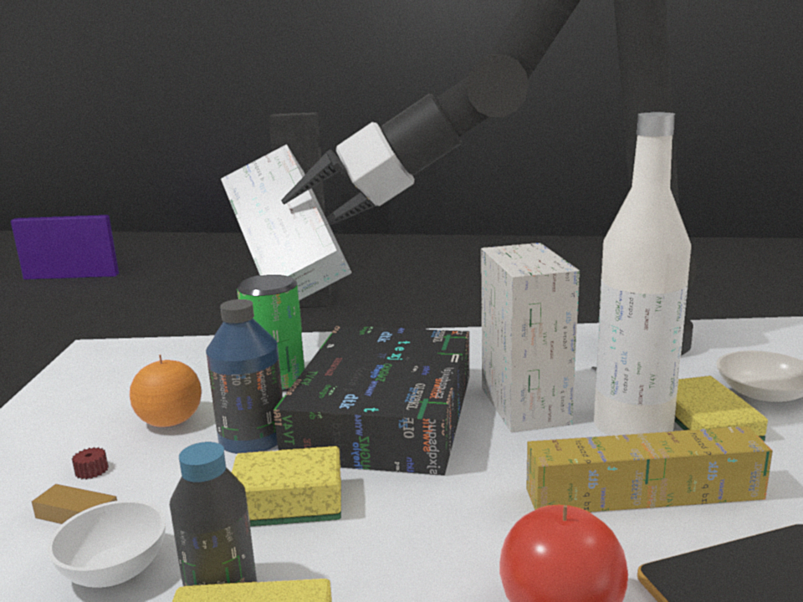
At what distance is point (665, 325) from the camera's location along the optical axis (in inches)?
26.16

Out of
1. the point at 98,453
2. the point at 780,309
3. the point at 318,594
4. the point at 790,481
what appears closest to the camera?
the point at 318,594

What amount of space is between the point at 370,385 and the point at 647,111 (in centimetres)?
42.3

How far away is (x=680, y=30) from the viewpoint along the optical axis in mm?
3482

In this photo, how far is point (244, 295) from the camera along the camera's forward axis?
79.9cm

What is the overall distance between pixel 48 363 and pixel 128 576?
7.506ft

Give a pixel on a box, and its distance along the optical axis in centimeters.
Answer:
(380, 398), 68.5 centimeters

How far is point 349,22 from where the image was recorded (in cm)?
374.6

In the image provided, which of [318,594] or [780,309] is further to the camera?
[780,309]

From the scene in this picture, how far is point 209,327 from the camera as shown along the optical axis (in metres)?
2.841

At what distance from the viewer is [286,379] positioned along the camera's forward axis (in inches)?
32.64

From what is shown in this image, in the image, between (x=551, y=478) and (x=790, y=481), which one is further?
(x=790, y=481)

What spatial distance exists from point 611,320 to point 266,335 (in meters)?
0.324

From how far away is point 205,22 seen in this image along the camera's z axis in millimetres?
3878

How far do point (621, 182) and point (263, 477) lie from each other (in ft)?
11.392

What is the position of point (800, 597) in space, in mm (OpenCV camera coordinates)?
(268, 199, 495)

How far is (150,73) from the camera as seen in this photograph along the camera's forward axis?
402.6 cm

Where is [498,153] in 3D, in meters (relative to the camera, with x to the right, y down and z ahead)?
(0.505, -0.764, 3.828)
